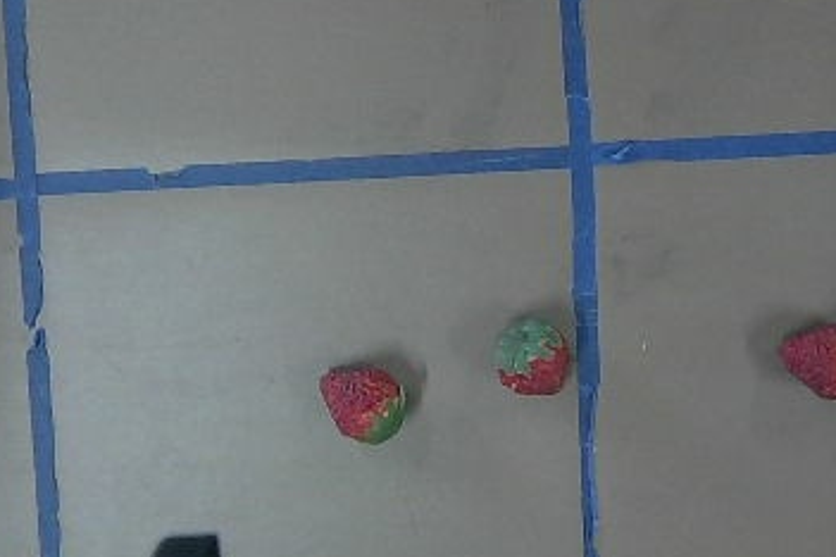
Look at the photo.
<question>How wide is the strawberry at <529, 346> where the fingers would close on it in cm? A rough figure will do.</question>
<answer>approximately 3 cm</answer>
